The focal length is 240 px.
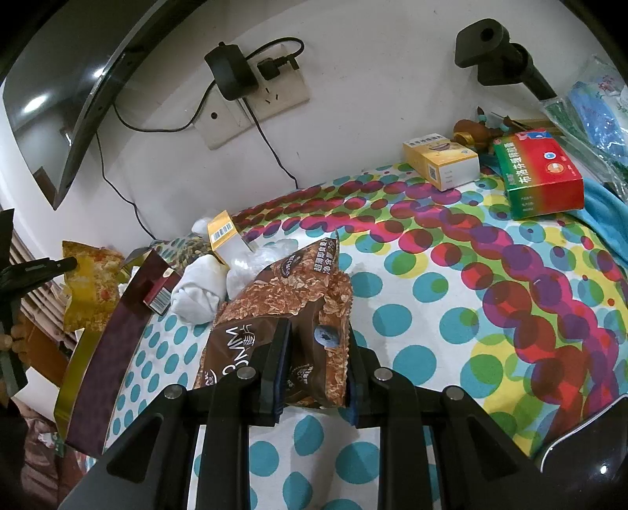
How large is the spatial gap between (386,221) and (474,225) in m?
0.080

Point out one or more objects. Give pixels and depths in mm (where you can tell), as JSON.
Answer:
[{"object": "green-and-red medicine box", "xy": [540, 176]}, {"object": "dark red box", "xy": [158, 290], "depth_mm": 269}, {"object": "yellow box", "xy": [225, 235], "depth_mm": 218}, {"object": "brown granola bag", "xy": [283, 297], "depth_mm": 143}, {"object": "rolled white sock", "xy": [200, 292], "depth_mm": 202}, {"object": "whole desk", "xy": [451, 274], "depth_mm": 143}]

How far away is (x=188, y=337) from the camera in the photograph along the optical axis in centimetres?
21.9

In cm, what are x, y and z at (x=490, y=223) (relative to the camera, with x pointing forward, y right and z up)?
(15.3, 14.1, 3.4)

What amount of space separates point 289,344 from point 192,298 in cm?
13.8

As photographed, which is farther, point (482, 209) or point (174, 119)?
point (174, 119)

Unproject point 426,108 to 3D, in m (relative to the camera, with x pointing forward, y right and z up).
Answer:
(0.223, 0.137, 0.189)

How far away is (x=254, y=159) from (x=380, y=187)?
187 mm

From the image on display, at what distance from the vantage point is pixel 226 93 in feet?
0.670

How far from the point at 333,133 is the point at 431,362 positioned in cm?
27.7

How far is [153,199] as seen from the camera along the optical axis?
0.409m

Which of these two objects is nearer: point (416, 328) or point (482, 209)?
point (416, 328)

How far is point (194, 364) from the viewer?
0.617 ft

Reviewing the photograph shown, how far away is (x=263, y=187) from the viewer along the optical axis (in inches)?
13.98

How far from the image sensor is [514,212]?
0.139m

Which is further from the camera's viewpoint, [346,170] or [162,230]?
[162,230]

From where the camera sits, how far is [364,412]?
0.062 metres

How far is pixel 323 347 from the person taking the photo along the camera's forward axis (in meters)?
0.093
